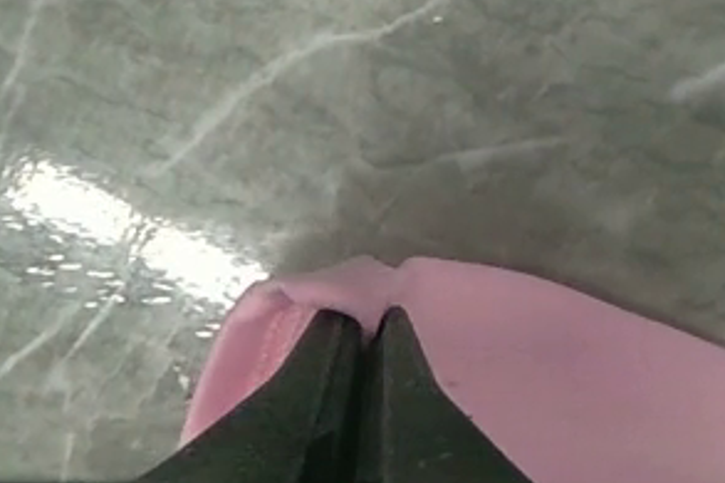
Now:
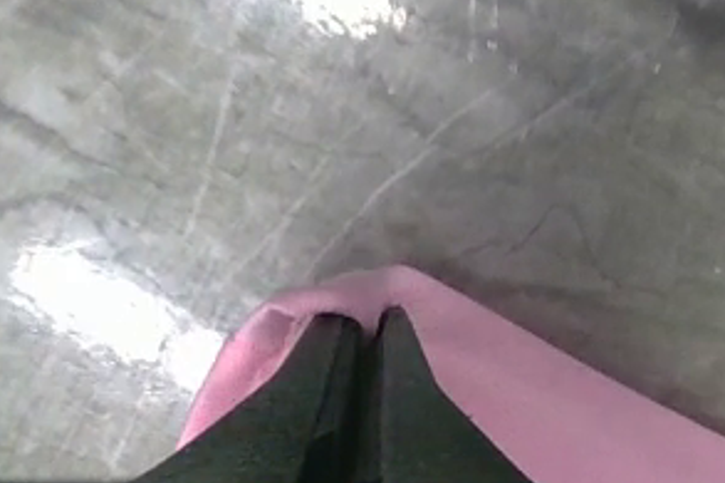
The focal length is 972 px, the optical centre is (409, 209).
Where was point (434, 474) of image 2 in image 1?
on the gripper
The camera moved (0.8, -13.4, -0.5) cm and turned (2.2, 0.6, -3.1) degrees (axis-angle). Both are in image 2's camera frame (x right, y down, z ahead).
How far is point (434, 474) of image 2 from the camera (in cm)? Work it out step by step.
Match in image 1: it moves with the camera, so can't triangulate
Estimated depth ≈ 8.2 cm
